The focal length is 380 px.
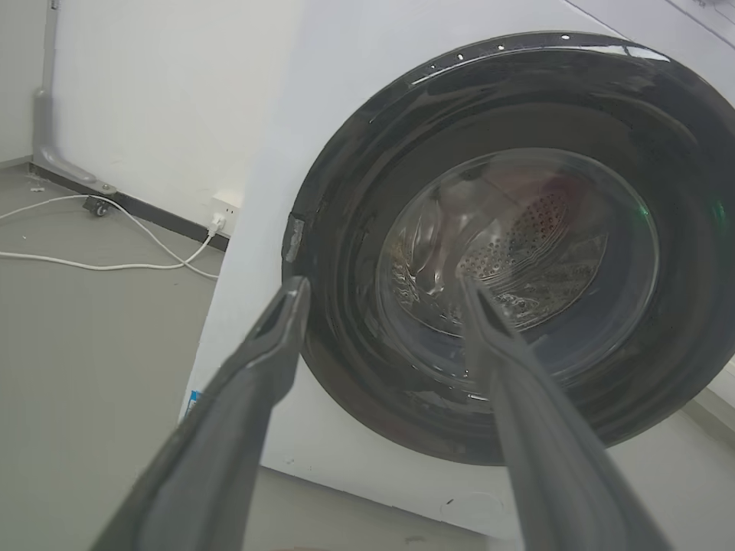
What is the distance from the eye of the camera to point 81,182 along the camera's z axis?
3.467ft

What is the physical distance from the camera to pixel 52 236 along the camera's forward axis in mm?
930

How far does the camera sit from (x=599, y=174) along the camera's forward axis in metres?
0.345

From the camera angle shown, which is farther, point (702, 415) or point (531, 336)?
point (702, 415)

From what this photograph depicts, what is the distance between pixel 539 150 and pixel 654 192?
0.388ft

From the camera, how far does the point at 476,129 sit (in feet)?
1.082

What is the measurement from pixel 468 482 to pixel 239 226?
1.710 feet

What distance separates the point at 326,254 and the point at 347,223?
0.040 meters

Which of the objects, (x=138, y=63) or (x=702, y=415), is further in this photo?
(x=702, y=415)

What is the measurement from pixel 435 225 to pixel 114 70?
0.984m

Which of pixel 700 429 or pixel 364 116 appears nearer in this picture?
pixel 364 116

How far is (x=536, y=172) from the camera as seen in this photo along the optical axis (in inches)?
14.36

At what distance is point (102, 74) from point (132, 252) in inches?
17.88

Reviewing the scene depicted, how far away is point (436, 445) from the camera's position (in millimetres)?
491

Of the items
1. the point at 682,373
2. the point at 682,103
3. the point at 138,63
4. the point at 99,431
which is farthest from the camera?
the point at 138,63

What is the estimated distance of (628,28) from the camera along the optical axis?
297mm

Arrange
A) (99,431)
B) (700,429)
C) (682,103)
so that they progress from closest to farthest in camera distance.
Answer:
(682,103)
(99,431)
(700,429)

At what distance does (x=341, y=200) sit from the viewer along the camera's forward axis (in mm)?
362

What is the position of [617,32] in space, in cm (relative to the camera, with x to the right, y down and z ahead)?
(21.7, -21.2, 29.8)

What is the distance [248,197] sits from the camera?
389mm

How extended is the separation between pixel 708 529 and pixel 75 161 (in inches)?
79.40

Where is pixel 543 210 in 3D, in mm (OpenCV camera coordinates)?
(192, -72, 396)

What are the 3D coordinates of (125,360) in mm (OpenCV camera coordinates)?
(-457, 160, 731)
